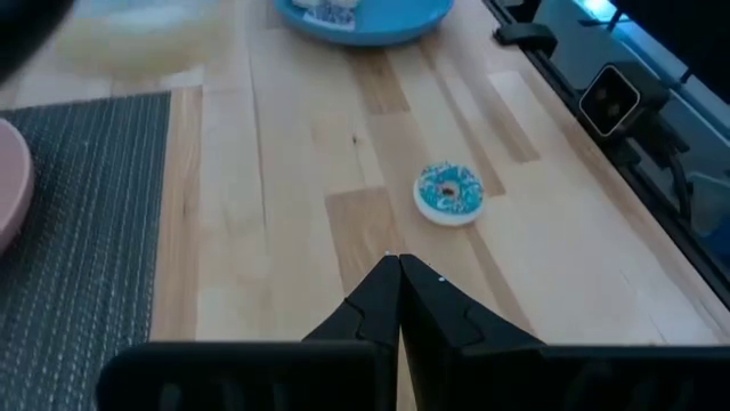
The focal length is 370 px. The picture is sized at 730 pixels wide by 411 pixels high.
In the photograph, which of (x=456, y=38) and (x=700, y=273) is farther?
(x=456, y=38)

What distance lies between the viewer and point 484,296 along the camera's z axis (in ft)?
0.754

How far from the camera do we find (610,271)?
0.795 feet

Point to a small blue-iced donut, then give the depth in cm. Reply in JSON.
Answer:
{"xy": [449, 192], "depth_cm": 25.5}

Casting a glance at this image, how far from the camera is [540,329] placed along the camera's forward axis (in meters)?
0.219

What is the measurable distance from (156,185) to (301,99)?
0.452 ft

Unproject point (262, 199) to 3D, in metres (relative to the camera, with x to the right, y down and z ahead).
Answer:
(-0.075, -0.007, 0.265)

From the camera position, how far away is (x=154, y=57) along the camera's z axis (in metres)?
0.356

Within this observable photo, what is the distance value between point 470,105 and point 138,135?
28.1cm

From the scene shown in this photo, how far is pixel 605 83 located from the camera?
0.293m

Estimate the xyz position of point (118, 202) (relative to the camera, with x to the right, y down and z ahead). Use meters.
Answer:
(-0.176, -0.004, 0.258)

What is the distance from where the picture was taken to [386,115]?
320 mm

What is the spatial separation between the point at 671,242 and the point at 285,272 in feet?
0.875

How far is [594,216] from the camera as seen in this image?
0.267 meters

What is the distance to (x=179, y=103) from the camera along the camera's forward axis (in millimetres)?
320

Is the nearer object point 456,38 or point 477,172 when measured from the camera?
point 477,172

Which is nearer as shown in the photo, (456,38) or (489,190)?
(489,190)

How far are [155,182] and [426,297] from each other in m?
0.259
